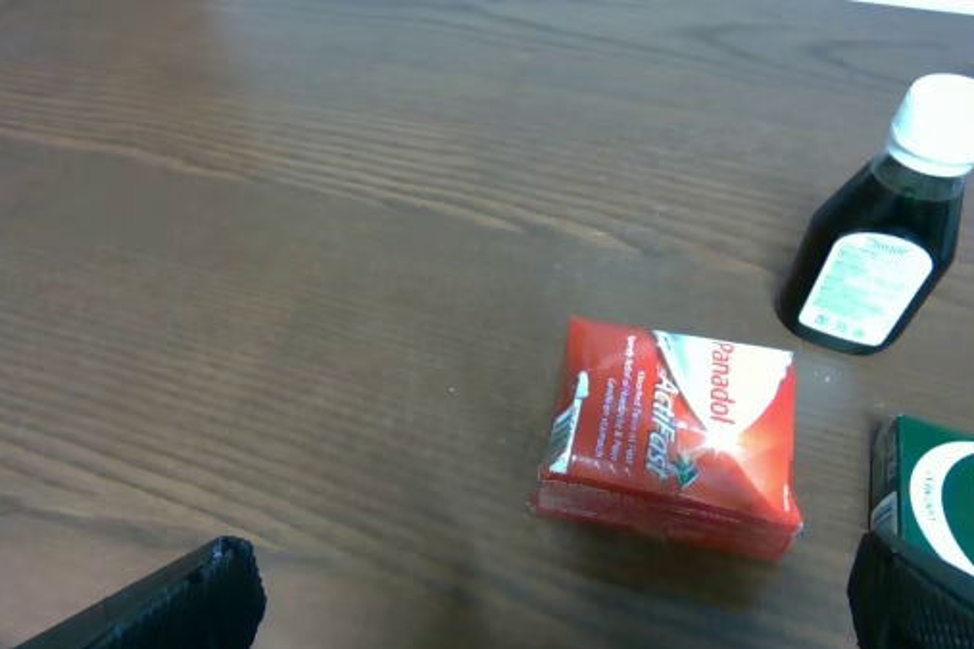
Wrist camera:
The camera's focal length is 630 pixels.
If air were blown at the squat red cardboard box @ 665,463 from the photo's middle outward, which way would the squat red cardboard box @ 665,463 be pushed, right or left?
Options: right | left
right
Counting pixel rows from the top of the image, which of the dark bottle @ 875,256 or the white cap @ 951,114 has the lower row index?
Options: the dark bottle | the white cap
the white cap
If a printer prints this photo starting from its bottom edge, which of the white cap @ 951,114 or the dark bottle @ 875,256 gets printed first?
Options: the white cap | the dark bottle
the dark bottle
